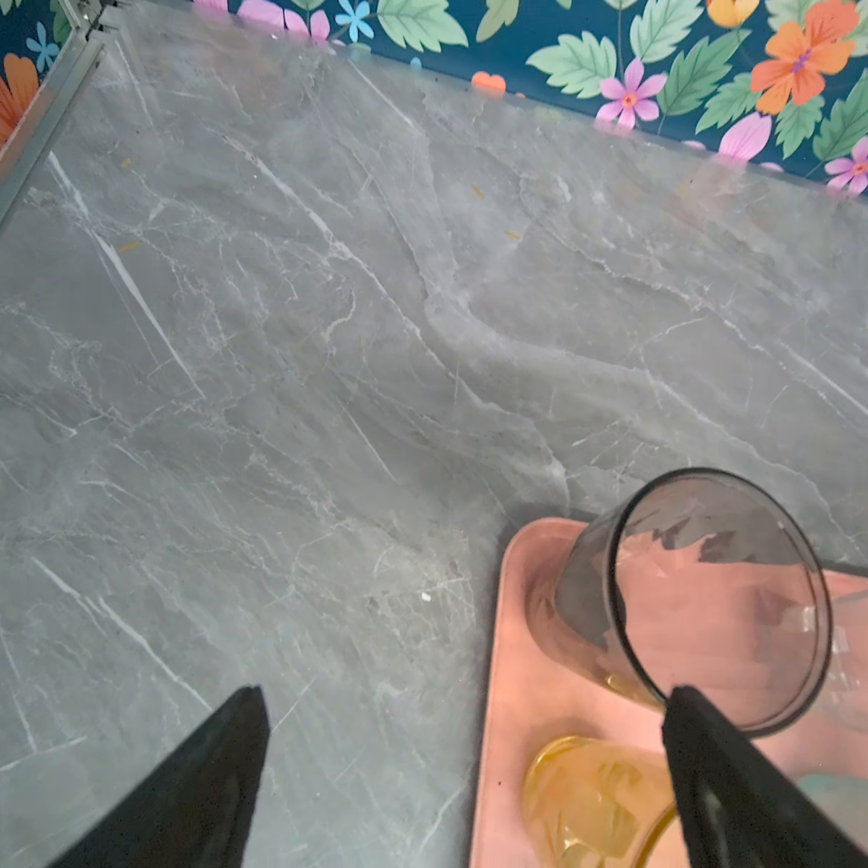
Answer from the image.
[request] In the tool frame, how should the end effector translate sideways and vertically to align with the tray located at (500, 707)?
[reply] right: 1.8 cm / down: 15.9 cm
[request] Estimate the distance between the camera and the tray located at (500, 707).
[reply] approximately 27.1 cm
